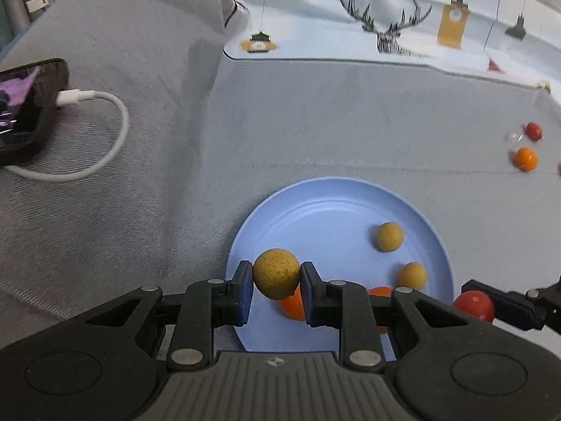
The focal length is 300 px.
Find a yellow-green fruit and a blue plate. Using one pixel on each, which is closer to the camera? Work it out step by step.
Yellow-green fruit: at (276, 269), depth ≈ 13.7 cm
Blue plate: at (326, 221), depth ≈ 27.4 cm
Compare the depths: 13.7 < 27.4
Closer: yellow-green fruit
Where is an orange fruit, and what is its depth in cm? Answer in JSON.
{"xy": [525, 159], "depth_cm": 33.8}
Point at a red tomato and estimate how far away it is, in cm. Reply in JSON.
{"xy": [478, 304], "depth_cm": 13.0}
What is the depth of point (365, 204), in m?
0.282
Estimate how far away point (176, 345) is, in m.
0.064
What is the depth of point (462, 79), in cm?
44.2
